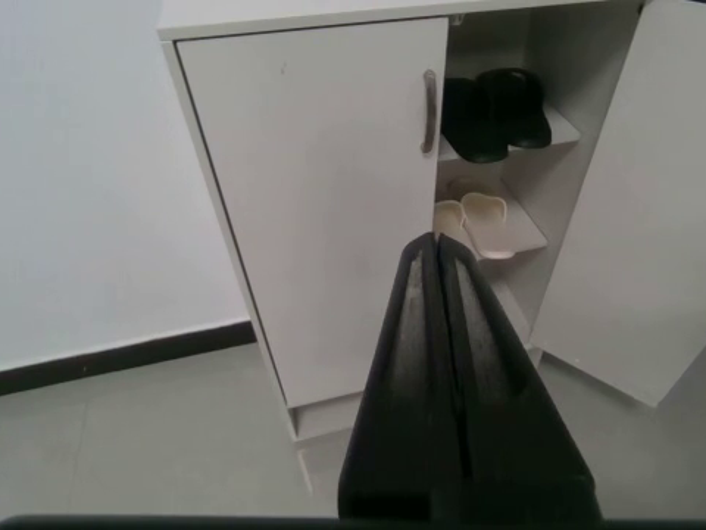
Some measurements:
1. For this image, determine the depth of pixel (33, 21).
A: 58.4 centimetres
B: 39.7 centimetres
A
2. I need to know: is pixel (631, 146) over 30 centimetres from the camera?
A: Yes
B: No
A
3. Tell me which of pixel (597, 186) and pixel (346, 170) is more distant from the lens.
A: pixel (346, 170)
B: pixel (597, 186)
B
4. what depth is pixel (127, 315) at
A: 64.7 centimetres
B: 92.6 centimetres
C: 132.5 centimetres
B
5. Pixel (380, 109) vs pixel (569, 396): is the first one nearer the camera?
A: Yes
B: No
A
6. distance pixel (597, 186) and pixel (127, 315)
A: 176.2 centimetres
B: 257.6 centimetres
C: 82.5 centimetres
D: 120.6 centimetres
C
